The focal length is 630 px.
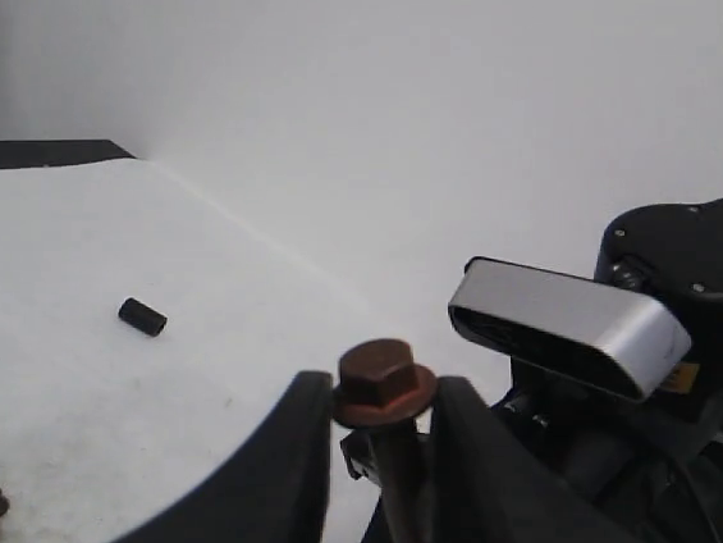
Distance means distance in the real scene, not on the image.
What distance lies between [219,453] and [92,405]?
87 mm

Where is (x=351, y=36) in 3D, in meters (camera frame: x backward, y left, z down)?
(-0.660, 0.011, -0.247)

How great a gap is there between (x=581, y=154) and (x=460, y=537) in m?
0.58

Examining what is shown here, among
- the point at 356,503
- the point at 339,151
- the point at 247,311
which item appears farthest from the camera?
the point at 339,151

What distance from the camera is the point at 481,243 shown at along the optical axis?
0.68 metres

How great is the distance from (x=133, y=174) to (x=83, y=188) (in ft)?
0.33

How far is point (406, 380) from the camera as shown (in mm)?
106

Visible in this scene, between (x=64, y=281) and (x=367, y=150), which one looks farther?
(x=367, y=150)

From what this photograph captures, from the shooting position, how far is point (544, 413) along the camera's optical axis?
0.733 ft

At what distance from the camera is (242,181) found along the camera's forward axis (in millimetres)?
762

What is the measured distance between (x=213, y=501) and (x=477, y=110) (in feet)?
2.00

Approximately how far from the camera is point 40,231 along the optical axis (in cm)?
56.4

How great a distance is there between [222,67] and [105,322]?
0.36 m

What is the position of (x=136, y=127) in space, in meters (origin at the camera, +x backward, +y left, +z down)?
(-0.791, 0.281, -0.180)

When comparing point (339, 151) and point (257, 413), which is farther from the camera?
point (339, 151)

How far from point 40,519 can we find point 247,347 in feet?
0.78

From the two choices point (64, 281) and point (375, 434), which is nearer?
point (375, 434)

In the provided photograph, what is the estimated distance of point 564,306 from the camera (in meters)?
0.18

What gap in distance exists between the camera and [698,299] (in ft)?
0.63

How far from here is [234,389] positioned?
1.617 ft

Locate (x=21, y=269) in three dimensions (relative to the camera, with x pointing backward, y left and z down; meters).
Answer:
(-0.504, 0.267, -0.002)

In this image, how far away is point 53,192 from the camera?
638mm

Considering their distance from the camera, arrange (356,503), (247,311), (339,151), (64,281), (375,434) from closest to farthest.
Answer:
(375,434) < (356,503) < (64,281) < (247,311) < (339,151)
